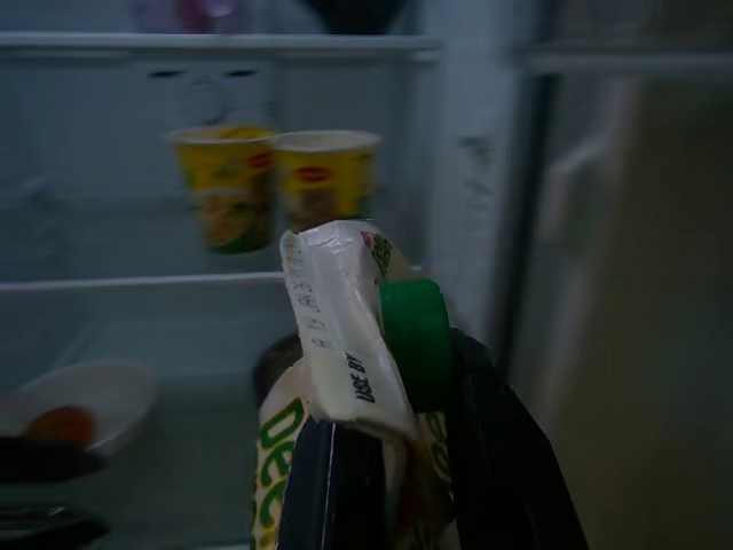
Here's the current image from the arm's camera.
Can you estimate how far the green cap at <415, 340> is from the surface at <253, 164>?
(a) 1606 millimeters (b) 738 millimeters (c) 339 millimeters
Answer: c
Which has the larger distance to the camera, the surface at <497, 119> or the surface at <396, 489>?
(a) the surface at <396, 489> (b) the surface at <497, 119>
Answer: b
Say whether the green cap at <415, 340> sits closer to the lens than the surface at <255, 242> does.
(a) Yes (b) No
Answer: a
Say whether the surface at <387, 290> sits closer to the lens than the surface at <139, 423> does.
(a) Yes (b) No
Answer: a
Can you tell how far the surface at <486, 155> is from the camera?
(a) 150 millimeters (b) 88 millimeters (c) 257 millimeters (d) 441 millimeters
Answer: c
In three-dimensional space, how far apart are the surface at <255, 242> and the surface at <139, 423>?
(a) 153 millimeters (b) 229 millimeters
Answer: b
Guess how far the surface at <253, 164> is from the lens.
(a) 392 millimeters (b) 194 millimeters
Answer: a
